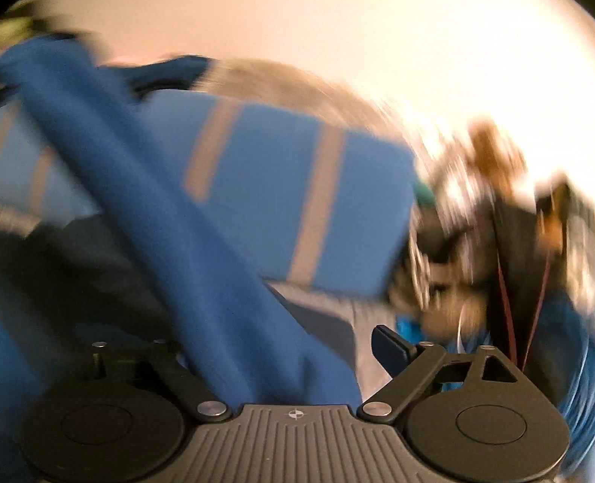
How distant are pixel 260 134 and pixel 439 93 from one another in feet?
2.062

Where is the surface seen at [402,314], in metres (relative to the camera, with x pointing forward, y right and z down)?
(0.476, 0.190, 0.130)

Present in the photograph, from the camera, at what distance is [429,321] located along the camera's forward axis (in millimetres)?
422

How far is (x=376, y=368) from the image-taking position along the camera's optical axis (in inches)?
13.79

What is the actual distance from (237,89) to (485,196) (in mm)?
579

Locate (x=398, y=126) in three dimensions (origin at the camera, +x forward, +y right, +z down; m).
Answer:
(0.589, 0.234, -0.271)

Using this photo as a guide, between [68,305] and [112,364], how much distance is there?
0.292 metres

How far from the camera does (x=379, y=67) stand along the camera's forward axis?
2.300ft

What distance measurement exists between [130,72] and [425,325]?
75.6 cm

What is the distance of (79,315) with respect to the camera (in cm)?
25.0

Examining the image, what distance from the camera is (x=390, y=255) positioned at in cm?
49.9

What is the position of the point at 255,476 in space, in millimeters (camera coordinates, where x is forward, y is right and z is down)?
(36, -7, 40)

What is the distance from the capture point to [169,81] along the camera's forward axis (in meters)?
0.453

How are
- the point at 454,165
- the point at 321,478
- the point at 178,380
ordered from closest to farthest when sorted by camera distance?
the point at 321,478, the point at 178,380, the point at 454,165

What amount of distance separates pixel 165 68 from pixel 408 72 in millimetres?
671

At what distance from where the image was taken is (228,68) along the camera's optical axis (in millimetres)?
535

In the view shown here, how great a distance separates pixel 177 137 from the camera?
0.441 m

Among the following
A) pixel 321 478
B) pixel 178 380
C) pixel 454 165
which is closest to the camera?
pixel 321 478

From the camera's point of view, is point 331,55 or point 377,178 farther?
point 331,55

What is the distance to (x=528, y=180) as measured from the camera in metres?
0.685

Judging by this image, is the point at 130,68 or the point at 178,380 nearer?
the point at 178,380

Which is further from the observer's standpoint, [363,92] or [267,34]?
[267,34]

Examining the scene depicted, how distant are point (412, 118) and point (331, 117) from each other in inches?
7.81
